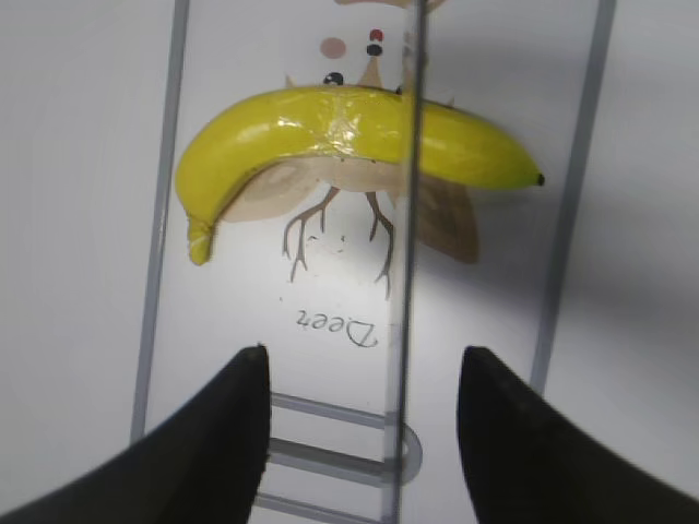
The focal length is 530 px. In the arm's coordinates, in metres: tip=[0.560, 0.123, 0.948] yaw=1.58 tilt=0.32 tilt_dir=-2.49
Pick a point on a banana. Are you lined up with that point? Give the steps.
Banana: pixel (319, 120)
Going straight down, the gripper lands at: (419, 272)
Offset right in the picture ≈ -0.048 m
Offset up in the picture ≈ 0.078 m
Picture right, in the arm's axes = (cos(yaw), sin(yaw)) = (cos(1.58), sin(1.58)) = (-0.009, 1.000)
Picture up, in the arm's axes = (-sin(yaw), cos(yaw)) = (-1.000, -0.009)
Move = offset right * picture right + offset up * picture up = -0.048 * (-0.009, 1.000) + 0.078 * (-1.000, -0.009) = (-0.078, -0.049) m
New position = tip + move = (0.560, 0.123) + (-0.078, -0.049) = (0.482, 0.074) m
Distance to move = sqrt((-0.078)^2 + (-0.049)^2) = 0.092 m
Lined up (within 0.02 m)? 0.092 >= 0.02, so no
